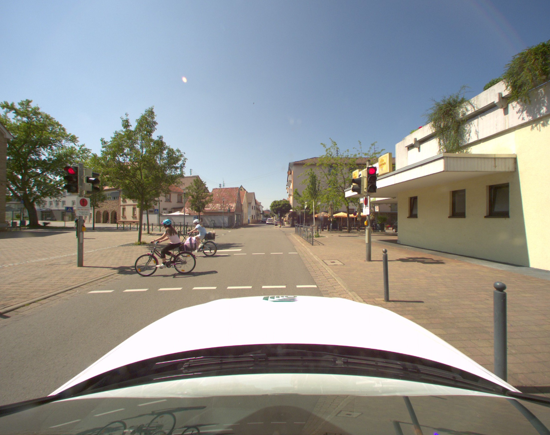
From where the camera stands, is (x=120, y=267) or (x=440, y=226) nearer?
(x=120, y=267)

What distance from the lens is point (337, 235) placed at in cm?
1602

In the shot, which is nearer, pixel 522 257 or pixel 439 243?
pixel 522 257

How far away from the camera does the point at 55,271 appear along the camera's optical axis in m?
6.15

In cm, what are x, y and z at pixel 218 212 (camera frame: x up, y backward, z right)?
(87, -3903, -1053)

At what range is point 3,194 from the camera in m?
21.9

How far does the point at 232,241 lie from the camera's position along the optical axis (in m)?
14.5

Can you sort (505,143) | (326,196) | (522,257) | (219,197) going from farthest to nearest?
(219,197)
(326,196)
(505,143)
(522,257)

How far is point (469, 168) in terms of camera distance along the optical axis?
5750mm

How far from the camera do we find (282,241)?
13.9 meters

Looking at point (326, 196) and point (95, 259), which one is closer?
point (95, 259)

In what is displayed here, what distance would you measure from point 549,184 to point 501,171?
1016 mm

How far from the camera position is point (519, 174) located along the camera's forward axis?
5759 mm

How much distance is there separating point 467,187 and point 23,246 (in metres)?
20.4

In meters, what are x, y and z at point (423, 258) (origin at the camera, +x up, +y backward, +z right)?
(-1.34, -6.92, 4.91)

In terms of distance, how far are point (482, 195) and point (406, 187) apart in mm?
2929

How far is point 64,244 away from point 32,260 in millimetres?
5952

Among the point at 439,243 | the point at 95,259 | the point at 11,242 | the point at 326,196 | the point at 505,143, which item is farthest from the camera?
the point at 326,196

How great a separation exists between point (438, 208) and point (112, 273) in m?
11.7

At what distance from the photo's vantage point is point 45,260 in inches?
302

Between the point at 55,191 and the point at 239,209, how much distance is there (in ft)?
88.8

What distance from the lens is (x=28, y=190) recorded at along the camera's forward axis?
2686 cm

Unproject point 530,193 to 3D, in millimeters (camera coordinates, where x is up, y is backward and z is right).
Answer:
(618, -5505, 6801)
